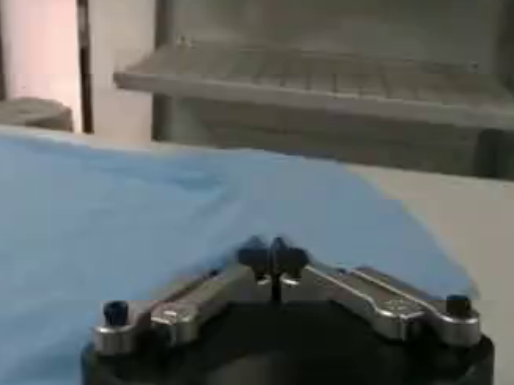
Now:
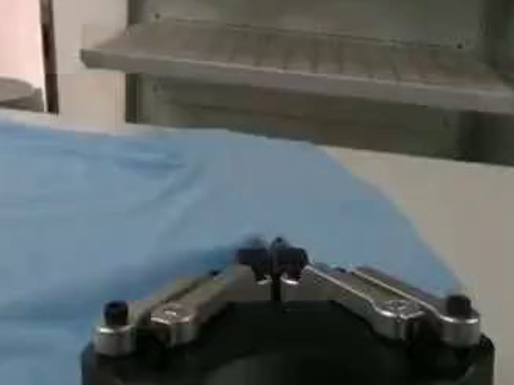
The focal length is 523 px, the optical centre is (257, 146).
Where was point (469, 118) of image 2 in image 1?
[486, 136]
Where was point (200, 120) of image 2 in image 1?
[224, 138]
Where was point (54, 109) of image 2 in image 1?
[88, 129]
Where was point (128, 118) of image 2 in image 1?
[154, 137]
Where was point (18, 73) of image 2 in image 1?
[47, 93]
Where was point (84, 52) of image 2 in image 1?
[116, 75]
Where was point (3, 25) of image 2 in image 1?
[35, 49]
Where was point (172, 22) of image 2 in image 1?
[197, 45]
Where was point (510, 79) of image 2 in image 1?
out of view
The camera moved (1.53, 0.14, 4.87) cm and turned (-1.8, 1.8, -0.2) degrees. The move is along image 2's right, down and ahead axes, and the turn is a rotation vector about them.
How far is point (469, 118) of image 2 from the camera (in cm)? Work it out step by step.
In image 1: (486, 136)
Lens distortion: small
With the camera's turn undone = (486, 136) rotated by (1.8, -1.8, 0.2) degrees = (467, 121)
Shift in y = 121 - 118 = 3 px, too small to triangulate
Depth by eye ~ 134.0 cm
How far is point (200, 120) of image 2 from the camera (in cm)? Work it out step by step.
In image 1: (224, 138)
Lens distortion: small
With the camera's turn undone = (224, 138) rotated by (1.8, -1.8, 0.2) degrees = (207, 121)
Shift in x = 207 - 200 = 7 px, too small to triangulate
Depth by eye ~ 145.3 cm
